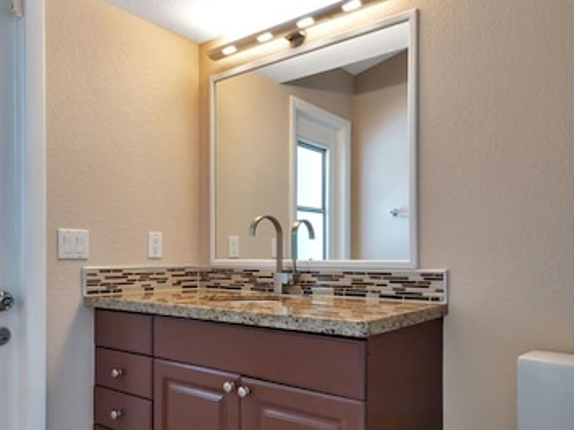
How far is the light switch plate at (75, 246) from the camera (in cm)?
169.7
